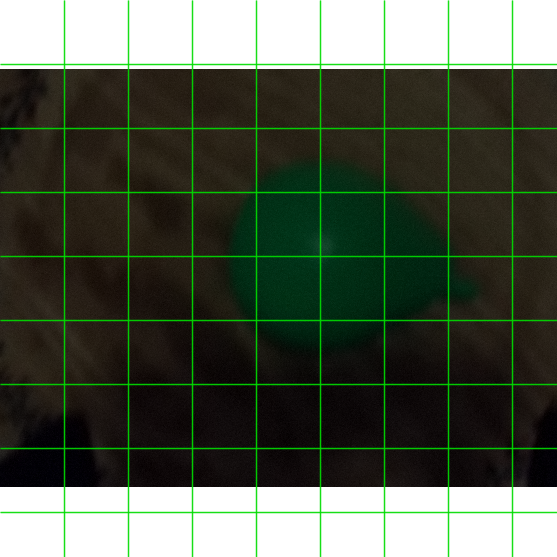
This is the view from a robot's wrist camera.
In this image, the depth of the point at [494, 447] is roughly 28 centimetres.
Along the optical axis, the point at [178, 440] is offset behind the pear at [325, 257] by 7 centimetres.
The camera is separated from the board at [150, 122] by 31 centimetres.
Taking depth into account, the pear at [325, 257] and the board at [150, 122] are 13 centimetres apart.
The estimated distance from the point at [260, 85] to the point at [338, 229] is 10 centimetres.
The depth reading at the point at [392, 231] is 24 centimetres.
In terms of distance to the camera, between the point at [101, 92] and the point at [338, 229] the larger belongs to the point at [101, 92].
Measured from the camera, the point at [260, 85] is 30 centimetres away.
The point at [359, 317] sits 25 centimetres from the camera.
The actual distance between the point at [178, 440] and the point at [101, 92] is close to 17 centimetres.
